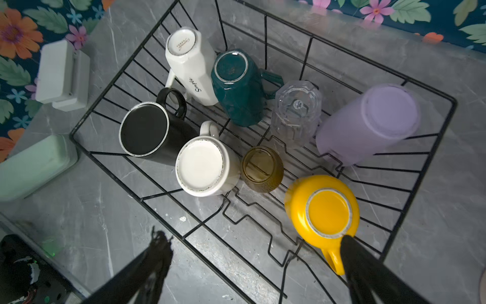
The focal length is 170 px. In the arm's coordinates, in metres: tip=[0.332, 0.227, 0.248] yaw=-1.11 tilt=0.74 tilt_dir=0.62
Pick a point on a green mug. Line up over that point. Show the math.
Green mug: pixel (237, 76)
Where the gripper would land: (269, 209)
Error right in the image ≈ -0.032 m
Error up in the image ≈ 0.167 m
Image right, in the arm's axes = (cos(yaw), sin(yaw)) = (cos(-1.11), sin(-1.11)) = (0.445, -0.896)
Image up, in the arm's axes = (-sin(yaw), cos(yaw)) = (0.896, 0.445)
Move = error right × image right + error up × image up = -0.032 × (0.445, -0.896) + 0.167 × (0.896, 0.445) = (0.135, 0.103) m
New position = tip + move = (0.332, 0.227) + (0.135, 0.103) = (0.467, 0.330) m
Distance to move = √(0.135² + 0.103²) = 0.170 m
Lined up already (within 0.02 m)? 0.170 ≥ 0.02, so no
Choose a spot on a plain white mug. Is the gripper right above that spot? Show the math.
Plain white mug: pixel (206, 163)
Where the gripper would land: (269, 209)
Error right in the image ≈ -0.082 m
Error up in the image ≈ 0.066 m
Image right, in the arm's axes = (cos(yaw), sin(yaw)) = (cos(-1.11), sin(-1.11)) = (0.445, -0.896)
Image up, in the arm's axes = (-sin(yaw), cos(yaw)) = (0.896, 0.445)
Move = error right × image right + error up × image up = -0.082 × (0.445, -0.896) + 0.066 × (0.896, 0.445) = (0.023, 0.103) m
New position = tip + move = (0.332, 0.227) + (0.023, 0.103) = (0.355, 0.330) m
Distance to move = √(0.023² + 0.103²) = 0.106 m
Lined up (within 0.02 m)? 0.106 ≥ 0.02, so no
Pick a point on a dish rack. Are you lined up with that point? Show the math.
Dish rack: pixel (304, 163)
Where the gripper would land: (269, 209)
Error right in the image ≈ 0.069 m
Error up in the image ≈ 0.080 m
Image right, in the arm's axes = (cos(yaw), sin(yaw)) = (cos(-1.11), sin(-1.11)) = (0.445, -0.896)
Image up, in the arm's axes = (-sin(yaw), cos(yaw)) = (0.896, 0.445)
Move = error right × image right + error up × image up = 0.069 × (0.445, -0.896) + 0.080 × (0.896, 0.445) = (0.102, -0.026) m
New position = tip + move = (0.332, 0.227) + (0.102, -0.026) = (0.434, 0.201) m
Distance to move = √(0.102² + (-0.026)²) = 0.105 m
Lined up (within 0.02 m)? 0.105 ≥ 0.02, so no
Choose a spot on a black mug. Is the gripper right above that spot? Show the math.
Black mug: pixel (154, 134)
Where the gripper would land: (269, 209)
Error right in the image ≈ -0.157 m
Error up in the image ≈ 0.104 m
Image right, in the arm's axes = (cos(yaw), sin(yaw)) = (cos(-1.11), sin(-1.11)) = (0.445, -0.896)
Image up, in the arm's axes = (-sin(yaw), cos(yaw)) = (0.896, 0.445)
Move = error right × image right + error up × image up = -0.157 × (0.445, -0.896) + 0.104 × (0.896, 0.445) = (0.023, 0.187) m
New position = tip + move = (0.332, 0.227) + (0.023, 0.187) = (0.355, 0.414) m
Distance to move = √(0.023² + 0.187²) = 0.188 m
Lined up (within 0.02 m)? 0.188 ≥ 0.02, so no
